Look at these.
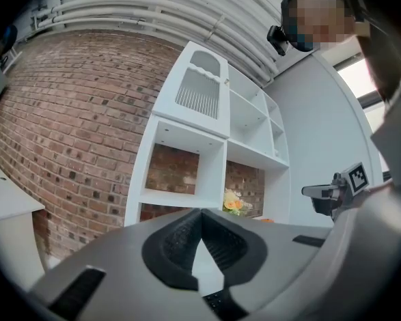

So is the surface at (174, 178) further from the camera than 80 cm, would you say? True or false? False
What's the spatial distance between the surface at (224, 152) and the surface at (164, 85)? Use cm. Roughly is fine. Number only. 33
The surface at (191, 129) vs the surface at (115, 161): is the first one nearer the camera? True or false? True
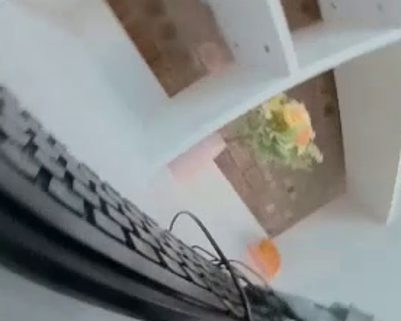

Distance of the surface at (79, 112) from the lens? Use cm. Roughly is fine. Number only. 23
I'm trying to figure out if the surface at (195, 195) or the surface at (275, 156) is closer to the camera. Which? surface at (275, 156)
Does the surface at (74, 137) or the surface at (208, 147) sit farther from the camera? surface at (208, 147)
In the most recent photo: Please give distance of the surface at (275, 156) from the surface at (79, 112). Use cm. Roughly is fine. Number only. 31
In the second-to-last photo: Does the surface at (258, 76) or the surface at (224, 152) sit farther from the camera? surface at (258, 76)
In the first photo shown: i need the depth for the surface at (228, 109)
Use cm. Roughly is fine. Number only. 42
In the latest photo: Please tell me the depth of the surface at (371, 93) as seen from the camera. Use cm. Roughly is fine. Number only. 44
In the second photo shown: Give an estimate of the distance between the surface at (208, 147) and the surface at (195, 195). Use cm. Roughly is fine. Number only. 13
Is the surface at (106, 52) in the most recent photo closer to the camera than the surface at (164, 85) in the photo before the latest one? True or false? False
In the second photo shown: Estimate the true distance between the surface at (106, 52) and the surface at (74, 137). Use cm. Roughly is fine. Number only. 29
